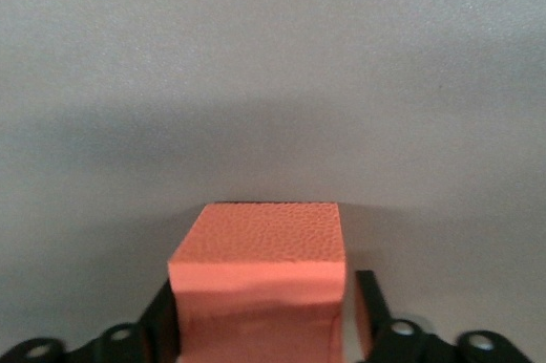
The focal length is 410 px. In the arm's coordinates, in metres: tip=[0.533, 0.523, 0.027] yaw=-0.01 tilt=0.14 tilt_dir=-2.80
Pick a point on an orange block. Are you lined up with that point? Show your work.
Orange block: pixel (260, 290)
Where the gripper would land: (273, 286)
Error right in the image ≈ 0.002 m
Error up in the image ≈ 0.017 m
Image right, in the arm's axes = (cos(yaw), sin(yaw)) = (cos(-0.01), sin(-0.01)) = (1.000, -0.010)
Image up, in the arm's axes = (-sin(yaw), cos(yaw)) = (0.010, 1.000)
Move = error right * image right + error up * image up = 0.002 * (1.000, -0.010) + 0.017 * (0.010, 1.000) = (0.002, 0.017) m
Target = tip + move = (0.533, 0.523) + (0.002, 0.017) = (0.535, 0.540) m
Length of the move = sqrt(0.002^2 + 0.017^2) = 0.017 m
Lined up (within 0.02 m)? 0.017 < 0.02, so yes
